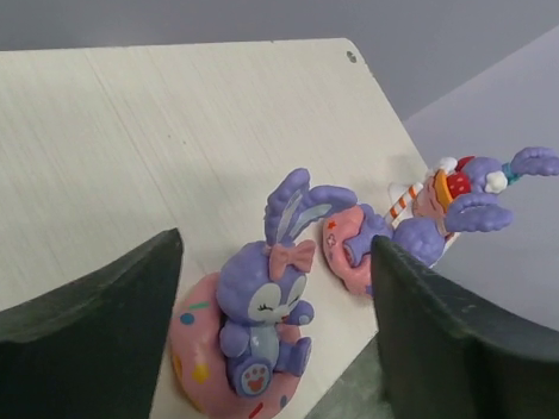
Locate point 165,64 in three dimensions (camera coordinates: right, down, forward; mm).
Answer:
(-61, -77, 246)

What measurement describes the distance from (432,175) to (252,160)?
14.0 cm

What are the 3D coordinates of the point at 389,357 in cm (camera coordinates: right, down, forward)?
(2.8, 3.7, 11.9)

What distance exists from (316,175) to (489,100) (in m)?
0.67

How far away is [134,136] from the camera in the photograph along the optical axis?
215mm

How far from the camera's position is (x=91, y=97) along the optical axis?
0.681 feet

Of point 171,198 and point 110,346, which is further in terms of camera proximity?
point 171,198

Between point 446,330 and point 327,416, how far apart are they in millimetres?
663

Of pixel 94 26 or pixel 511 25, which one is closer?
pixel 94 26

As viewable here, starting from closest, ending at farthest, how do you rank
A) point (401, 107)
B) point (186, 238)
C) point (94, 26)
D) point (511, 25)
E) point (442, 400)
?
point (442, 400)
point (186, 238)
point (94, 26)
point (511, 25)
point (401, 107)

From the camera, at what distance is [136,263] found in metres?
0.11

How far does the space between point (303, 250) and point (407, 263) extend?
0.217 ft

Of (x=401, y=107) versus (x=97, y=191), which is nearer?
(x=97, y=191)

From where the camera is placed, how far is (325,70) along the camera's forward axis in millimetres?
359

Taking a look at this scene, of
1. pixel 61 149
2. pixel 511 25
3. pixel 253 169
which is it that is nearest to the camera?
pixel 61 149

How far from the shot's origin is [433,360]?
0.08 m

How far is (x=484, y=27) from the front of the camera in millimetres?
683

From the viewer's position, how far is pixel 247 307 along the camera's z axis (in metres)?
0.17

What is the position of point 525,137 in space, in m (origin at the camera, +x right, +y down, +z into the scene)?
(0.429, -0.126, 0.793)

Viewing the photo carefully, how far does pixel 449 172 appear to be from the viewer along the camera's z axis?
1.034ft

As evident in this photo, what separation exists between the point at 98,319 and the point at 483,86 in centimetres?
88.2

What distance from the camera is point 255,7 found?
1.627 ft
